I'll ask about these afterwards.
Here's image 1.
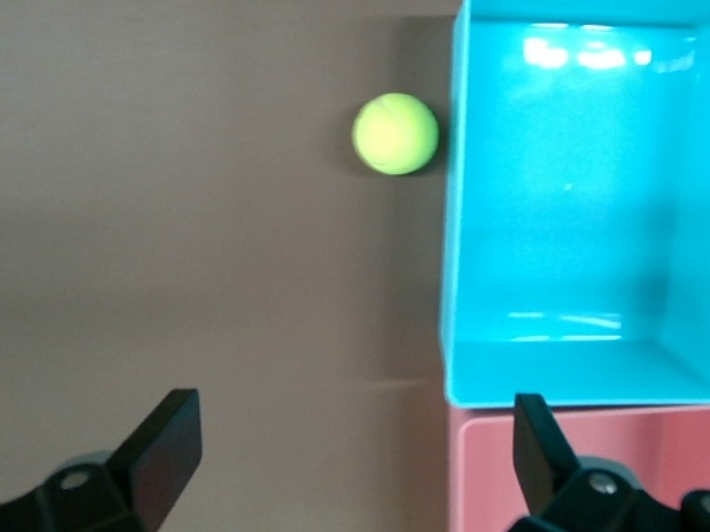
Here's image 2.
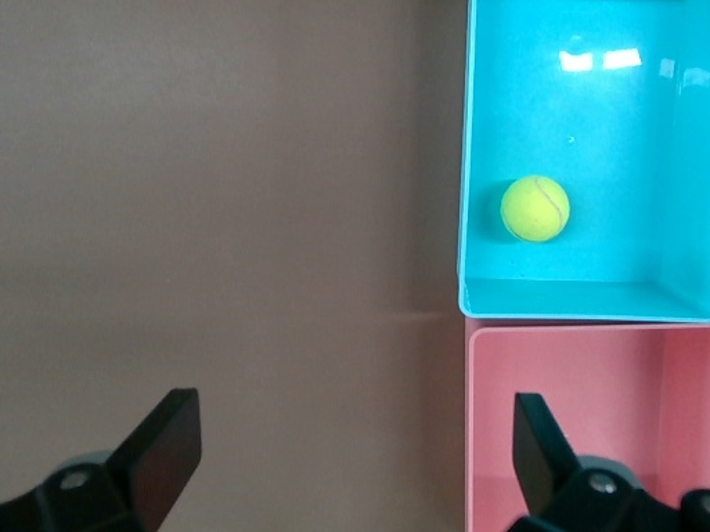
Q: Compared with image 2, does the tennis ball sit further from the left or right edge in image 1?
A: right
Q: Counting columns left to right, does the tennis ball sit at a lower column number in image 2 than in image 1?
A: no
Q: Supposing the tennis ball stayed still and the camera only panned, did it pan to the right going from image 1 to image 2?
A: no
